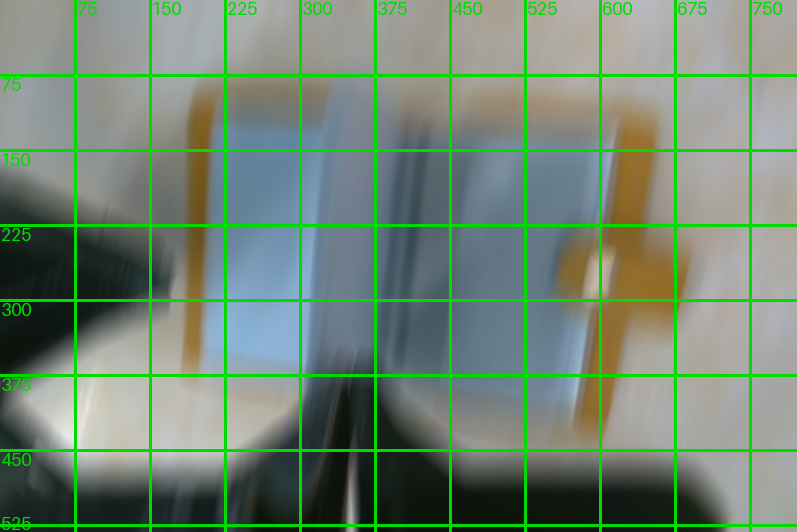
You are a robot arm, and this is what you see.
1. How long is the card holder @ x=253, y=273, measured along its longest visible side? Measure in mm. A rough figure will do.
172
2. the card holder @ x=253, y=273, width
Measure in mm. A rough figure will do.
103
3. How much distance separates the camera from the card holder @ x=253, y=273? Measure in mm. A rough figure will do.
202
